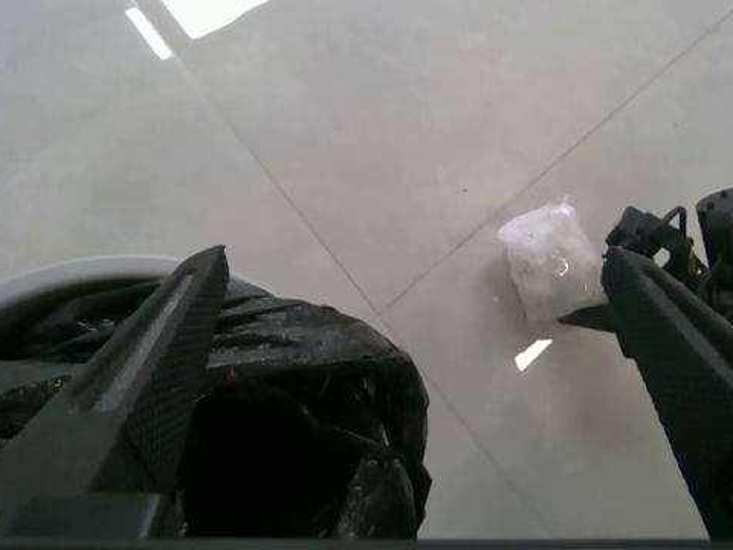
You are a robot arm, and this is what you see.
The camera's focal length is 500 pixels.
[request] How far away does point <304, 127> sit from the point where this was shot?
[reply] approximately 20.2 inches
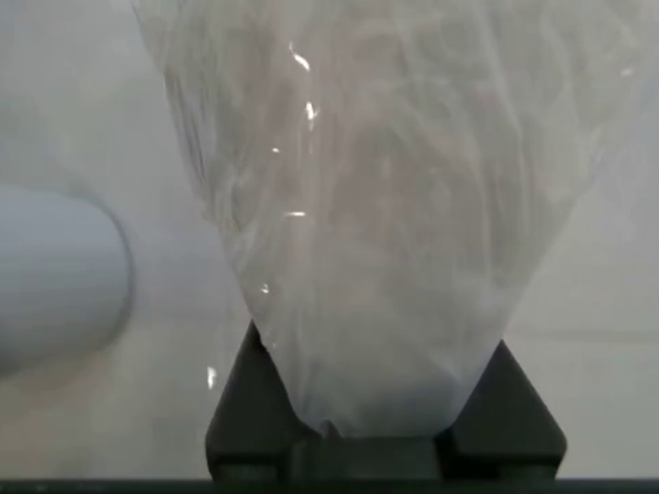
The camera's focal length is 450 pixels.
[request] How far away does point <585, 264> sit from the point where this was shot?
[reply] approximately 13.6 inches
